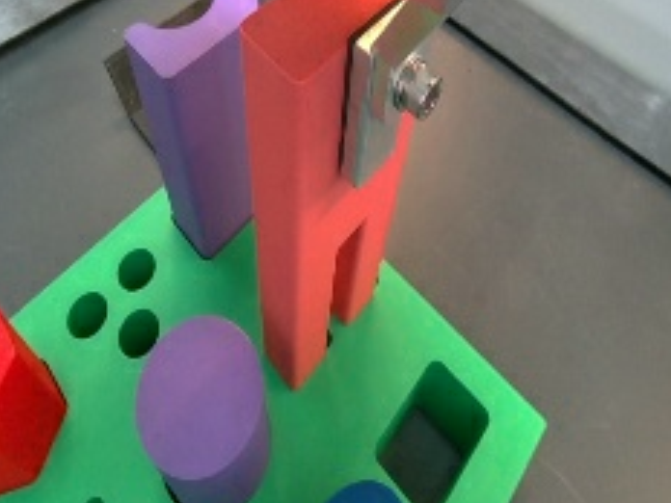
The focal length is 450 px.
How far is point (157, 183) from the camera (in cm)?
35.7
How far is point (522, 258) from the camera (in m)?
0.322
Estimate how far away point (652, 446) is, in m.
0.261
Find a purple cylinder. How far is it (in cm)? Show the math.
Location: (203, 414)
Endpoints: (140, 426), (264, 410)
Apparent size = sqrt((264 - 140)^2 + (426 - 410)^2) = 125 px
Physical size: about 4.7 cm
Distance from the camera = focal length * physical size / apparent size = 450 * 4.7 / 125 = 16.9 cm
